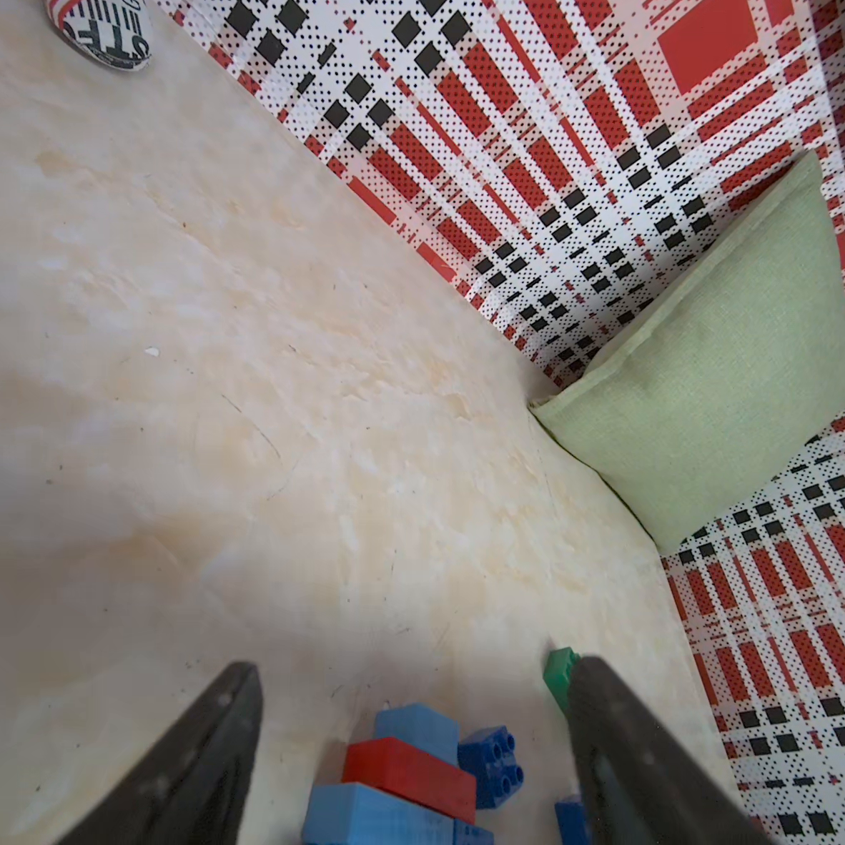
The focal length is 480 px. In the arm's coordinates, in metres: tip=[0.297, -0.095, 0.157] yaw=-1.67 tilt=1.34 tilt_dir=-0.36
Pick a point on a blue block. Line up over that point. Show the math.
Blue block: pixel (356, 813)
Going straight down, the gripper lands at: (105, 779)
Offset right in the picture ≈ 0.090 m
Offset up in the picture ≈ -0.005 m
Picture right, in the arm's axes = (cos(yaw), sin(yaw)) = (cos(-1.67), sin(-1.67)) = (-0.099, -0.995)
Picture up, in the arm's axes = (-sin(yaw), cos(yaw)) = (0.995, -0.099)
Move = offset right * picture right + offset up * picture up = 0.090 * (-0.099, -0.995) + (-0.005) * (0.995, -0.099) = (-0.014, -0.089) m
New position = tip + move = (0.297, -0.095) + (-0.014, -0.089) = (0.283, -0.184) m
Length of the move = sqrt((-0.014)^2 + (-0.089)^2) = 0.090 m
Lined up already (within 0.02 m)? 0.090 >= 0.02, so no
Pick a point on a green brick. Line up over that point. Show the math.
Green brick: pixel (556, 661)
Going straight down, the gripper lands at: (105, 779)
Offset right in the picture ≈ 0.317 m
Offset up in the picture ≈ 0.105 m
Picture right, in the arm's axes = (cos(yaw), sin(yaw)) = (cos(-1.67), sin(-1.67)) = (-0.099, -0.995)
Picture up, in the arm's axes = (-sin(yaw), cos(yaw)) = (0.995, -0.099)
Move = offset right * picture right + offset up * picture up = 0.317 * (-0.099, -0.995) + 0.105 * (0.995, -0.099) = (0.073, -0.326) m
New position = tip + move = (0.297, -0.095) + (0.073, -0.326) = (0.370, -0.421) m
Length of the move = sqrt(0.073^2 + (-0.326)^2) = 0.334 m
Lined up already (within 0.02 m)? 0.334 >= 0.02, so no
